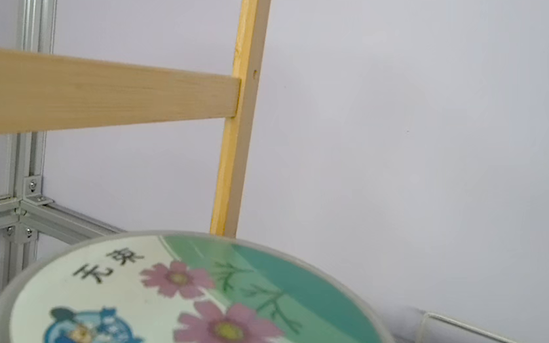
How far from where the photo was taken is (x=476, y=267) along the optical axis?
0.401 meters

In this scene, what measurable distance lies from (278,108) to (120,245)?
0.340 m

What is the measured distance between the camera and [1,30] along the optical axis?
485 mm

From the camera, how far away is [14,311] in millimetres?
75

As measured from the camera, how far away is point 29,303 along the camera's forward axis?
0.078 m

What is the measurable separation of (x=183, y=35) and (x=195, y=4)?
33 millimetres

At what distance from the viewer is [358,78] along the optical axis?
1.346ft

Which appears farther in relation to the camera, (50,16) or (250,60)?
(50,16)

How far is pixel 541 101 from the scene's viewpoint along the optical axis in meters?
0.371

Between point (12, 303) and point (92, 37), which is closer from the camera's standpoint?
point (12, 303)

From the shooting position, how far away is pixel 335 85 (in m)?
0.417

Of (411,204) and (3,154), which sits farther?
(3,154)

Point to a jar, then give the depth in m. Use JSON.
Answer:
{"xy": [192, 335], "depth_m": 0.082}

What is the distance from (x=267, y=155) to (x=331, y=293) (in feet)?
1.106

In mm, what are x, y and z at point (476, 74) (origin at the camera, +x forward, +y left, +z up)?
(382, -153, 72)

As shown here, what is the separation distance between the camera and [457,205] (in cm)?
39.9

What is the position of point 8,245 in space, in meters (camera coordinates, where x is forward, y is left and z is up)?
(0.551, 0.365, -0.095)

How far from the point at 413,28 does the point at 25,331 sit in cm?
38.1
